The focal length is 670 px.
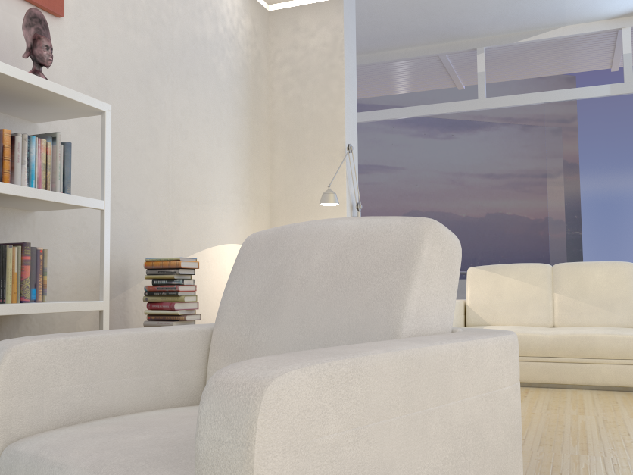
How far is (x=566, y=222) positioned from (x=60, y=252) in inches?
227

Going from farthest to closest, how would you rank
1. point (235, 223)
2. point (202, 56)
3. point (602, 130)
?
point (602, 130) → point (235, 223) → point (202, 56)

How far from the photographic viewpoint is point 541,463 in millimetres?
2610

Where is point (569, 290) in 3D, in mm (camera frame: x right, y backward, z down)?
(1883, -5061, 395)

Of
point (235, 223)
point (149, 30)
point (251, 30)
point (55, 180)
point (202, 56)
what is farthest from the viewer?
point (251, 30)

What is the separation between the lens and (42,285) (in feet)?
9.19

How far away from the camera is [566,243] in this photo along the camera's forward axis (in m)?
7.51

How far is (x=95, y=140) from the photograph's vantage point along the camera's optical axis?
12.3 feet

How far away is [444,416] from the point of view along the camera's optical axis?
4.08 feet

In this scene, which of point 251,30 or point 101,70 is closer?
point 101,70

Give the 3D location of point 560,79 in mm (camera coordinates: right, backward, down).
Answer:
(5363, -14961, -3462)

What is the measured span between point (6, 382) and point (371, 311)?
2.62 ft

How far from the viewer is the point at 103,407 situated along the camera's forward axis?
62.0 inches

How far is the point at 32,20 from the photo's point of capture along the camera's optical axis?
2997 millimetres

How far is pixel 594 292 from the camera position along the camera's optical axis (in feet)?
16.4

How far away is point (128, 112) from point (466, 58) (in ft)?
18.1

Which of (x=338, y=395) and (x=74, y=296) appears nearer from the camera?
(x=338, y=395)

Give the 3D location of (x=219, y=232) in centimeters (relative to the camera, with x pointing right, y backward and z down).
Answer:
(-74, -505, -3)

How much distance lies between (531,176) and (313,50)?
928cm

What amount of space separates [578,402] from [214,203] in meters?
2.79

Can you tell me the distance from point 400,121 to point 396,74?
4153 millimetres

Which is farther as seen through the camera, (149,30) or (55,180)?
(149,30)

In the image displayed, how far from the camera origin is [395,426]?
1120mm
